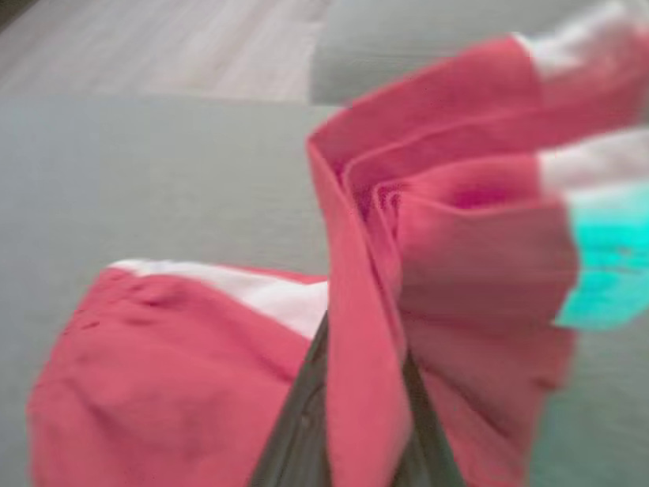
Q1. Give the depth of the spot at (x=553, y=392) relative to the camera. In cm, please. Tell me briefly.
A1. The depth is 14.2 cm.

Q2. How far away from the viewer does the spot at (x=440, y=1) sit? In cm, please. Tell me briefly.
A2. Estimated at 38.2 cm.

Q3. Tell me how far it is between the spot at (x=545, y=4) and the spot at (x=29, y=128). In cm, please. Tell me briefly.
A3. 48.6 cm or so.

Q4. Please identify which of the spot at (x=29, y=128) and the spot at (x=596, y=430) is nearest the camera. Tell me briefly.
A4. The spot at (x=596, y=430) is in front.

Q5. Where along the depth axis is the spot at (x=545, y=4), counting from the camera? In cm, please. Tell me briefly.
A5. That's 34.0 cm.

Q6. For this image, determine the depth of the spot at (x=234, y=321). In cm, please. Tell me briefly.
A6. I'd estimate 15.9 cm.

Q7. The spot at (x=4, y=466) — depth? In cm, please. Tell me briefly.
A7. Close to 18.7 cm.

